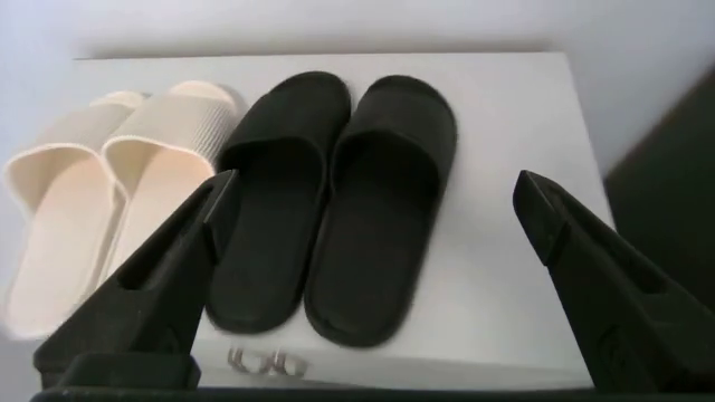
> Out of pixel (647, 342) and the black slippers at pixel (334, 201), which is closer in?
Pixel (647, 342) is nearer.
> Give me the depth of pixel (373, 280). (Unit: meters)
That's 0.278 meters.
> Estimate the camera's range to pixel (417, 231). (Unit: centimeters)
Roughly 28.9 centimeters from the viewpoint.
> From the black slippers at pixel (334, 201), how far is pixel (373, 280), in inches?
Around 2.9 inches, point to point.
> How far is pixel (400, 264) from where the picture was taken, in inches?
11.1 inches, roughly.
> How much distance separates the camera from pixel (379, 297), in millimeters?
It's about 273 millimeters away.
